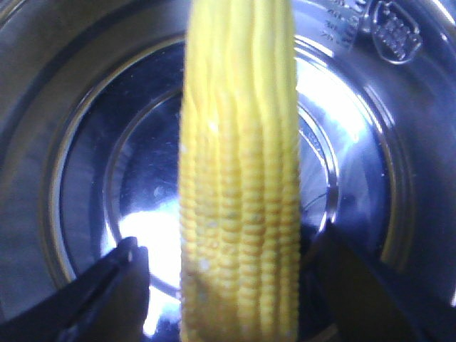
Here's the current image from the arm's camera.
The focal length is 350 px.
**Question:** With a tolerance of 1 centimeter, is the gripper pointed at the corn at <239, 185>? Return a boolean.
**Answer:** false

